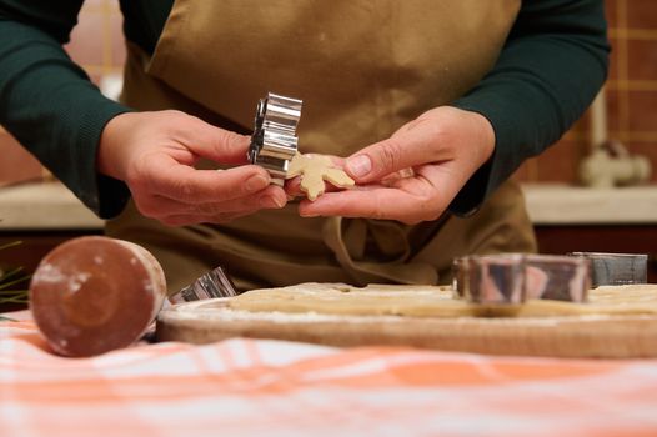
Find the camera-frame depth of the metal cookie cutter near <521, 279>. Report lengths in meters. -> 0.785
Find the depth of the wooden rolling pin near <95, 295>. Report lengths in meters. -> 0.777
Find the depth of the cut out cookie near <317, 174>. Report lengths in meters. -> 0.955
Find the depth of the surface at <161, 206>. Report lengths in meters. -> 0.983
